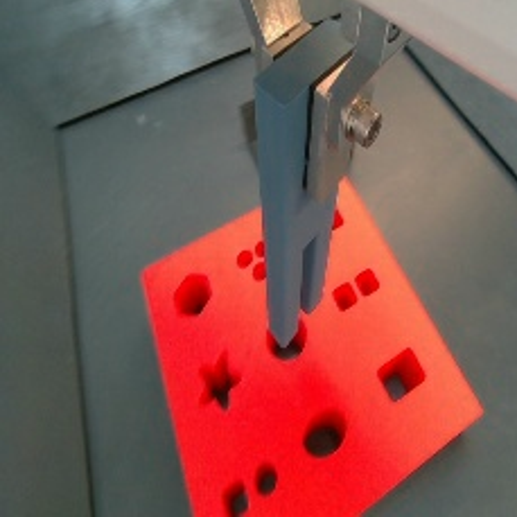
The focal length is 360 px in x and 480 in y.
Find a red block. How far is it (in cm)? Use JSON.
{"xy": [369, 389], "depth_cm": 29.0}
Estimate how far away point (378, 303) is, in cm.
32.3
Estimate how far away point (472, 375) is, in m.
0.340
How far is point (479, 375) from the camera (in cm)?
34.0
